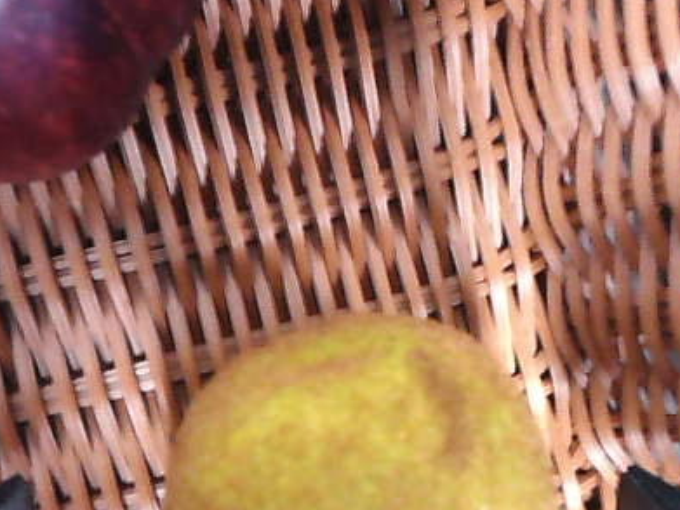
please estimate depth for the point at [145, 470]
14.3 cm
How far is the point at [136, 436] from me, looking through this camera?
14.3 cm
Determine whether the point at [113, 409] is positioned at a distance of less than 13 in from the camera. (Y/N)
Y
